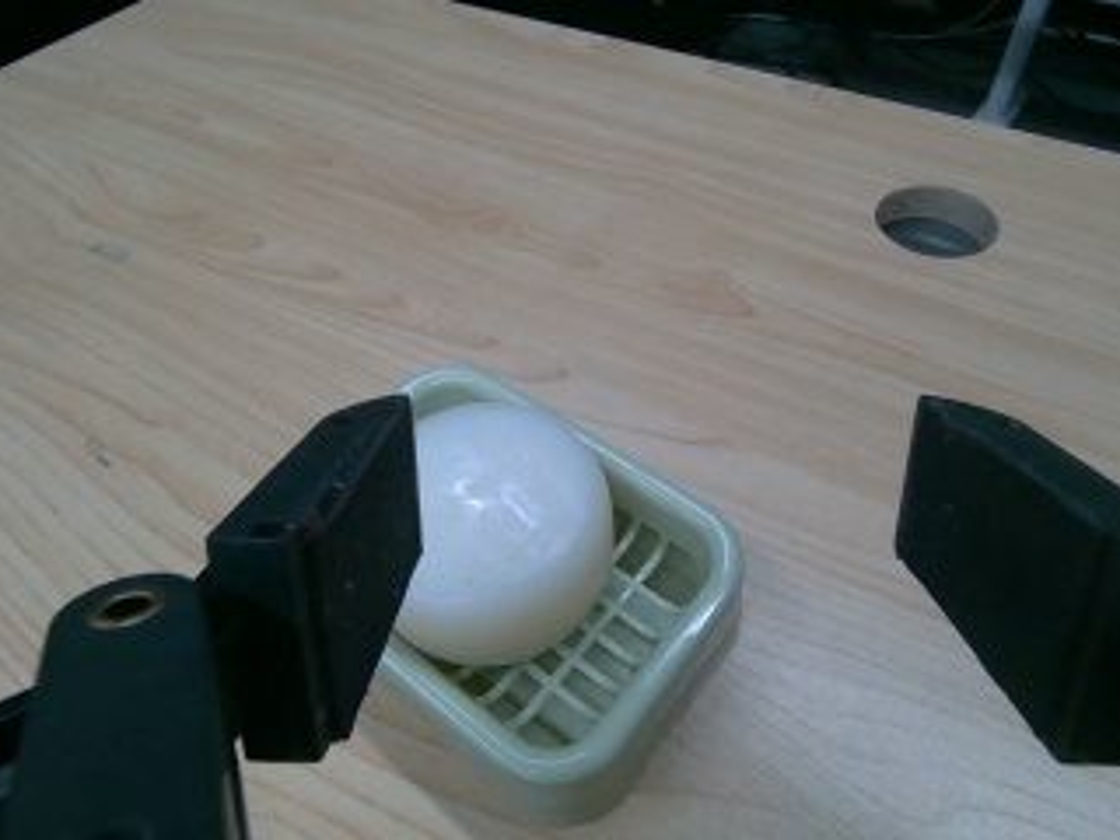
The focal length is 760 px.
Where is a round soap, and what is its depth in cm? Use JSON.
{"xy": [512, 488], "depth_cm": 18.3}
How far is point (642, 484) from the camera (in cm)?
21.0
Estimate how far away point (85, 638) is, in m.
0.061
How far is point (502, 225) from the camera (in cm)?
33.9
